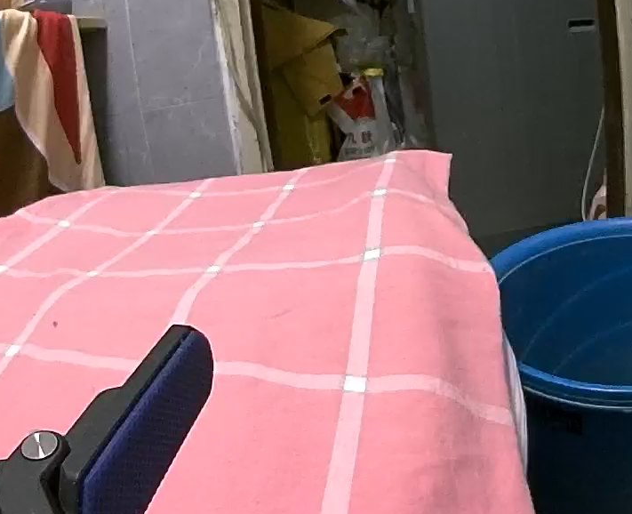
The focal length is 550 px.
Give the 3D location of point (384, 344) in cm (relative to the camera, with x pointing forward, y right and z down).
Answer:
(26.6, 3.2, 4.3)

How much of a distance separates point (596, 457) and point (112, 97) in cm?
89.6

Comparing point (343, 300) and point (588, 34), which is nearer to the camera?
point (343, 300)

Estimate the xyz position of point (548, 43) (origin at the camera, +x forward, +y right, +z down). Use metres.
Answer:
(1.127, 0.536, -0.498)

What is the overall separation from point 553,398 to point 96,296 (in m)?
0.297

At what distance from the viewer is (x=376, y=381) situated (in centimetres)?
24.6

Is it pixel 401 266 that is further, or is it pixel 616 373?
pixel 616 373

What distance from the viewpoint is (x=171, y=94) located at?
88.9 centimetres

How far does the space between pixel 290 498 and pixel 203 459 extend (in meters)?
0.042

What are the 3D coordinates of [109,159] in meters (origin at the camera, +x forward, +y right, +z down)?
(0.938, -0.381, -0.161)

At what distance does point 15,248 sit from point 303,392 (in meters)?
0.341

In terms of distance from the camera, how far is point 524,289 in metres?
0.485

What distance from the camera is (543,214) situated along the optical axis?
128.6cm

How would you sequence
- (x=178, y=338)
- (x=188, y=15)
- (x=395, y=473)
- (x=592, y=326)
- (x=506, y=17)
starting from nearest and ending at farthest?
(x=178, y=338), (x=395, y=473), (x=592, y=326), (x=188, y=15), (x=506, y=17)

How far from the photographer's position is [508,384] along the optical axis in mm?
269

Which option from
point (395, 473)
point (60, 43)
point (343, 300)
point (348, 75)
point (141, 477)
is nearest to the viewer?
point (141, 477)

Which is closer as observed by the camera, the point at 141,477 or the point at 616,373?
the point at 141,477

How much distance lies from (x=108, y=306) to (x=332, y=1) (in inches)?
70.64

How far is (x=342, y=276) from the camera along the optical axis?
1.035ft

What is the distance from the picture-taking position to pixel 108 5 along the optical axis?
2.742 ft

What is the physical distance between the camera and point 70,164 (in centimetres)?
74.1

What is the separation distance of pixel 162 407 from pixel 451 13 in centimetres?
120.6

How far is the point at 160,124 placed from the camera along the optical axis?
35.83 inches
